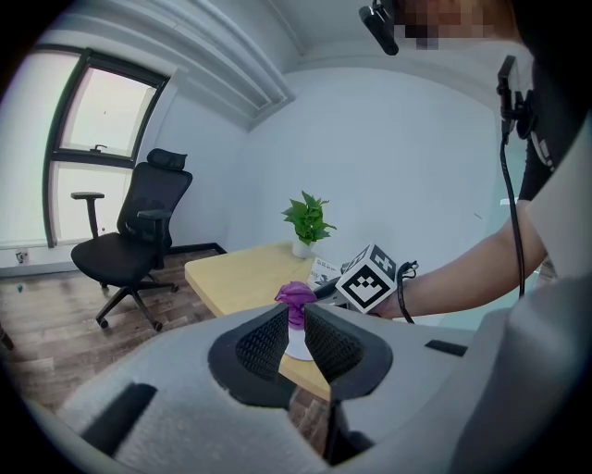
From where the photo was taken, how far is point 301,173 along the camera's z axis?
1180mm

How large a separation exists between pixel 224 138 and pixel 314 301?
1.798m

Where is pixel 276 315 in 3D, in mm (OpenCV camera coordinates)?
(-15, 58, 92)

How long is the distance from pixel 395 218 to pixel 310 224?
0.697m

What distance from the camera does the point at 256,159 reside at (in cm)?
141.7

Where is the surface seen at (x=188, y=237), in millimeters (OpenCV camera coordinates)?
(-1275, 30, 1403)

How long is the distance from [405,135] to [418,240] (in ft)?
2.576

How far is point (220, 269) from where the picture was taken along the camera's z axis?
0.364 metres

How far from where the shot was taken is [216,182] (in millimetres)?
1447

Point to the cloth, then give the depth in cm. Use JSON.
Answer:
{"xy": [294, 295], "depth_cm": 27.5}

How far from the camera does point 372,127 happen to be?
2.844 ft

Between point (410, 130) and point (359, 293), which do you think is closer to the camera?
point (359, 293)

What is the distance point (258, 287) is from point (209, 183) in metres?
1.530

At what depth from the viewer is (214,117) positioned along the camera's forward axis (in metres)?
1.073

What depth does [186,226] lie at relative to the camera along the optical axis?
1338mm

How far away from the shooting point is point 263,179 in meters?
1.381

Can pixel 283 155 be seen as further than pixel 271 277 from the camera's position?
Yes

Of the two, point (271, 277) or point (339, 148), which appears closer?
point (271, 277)
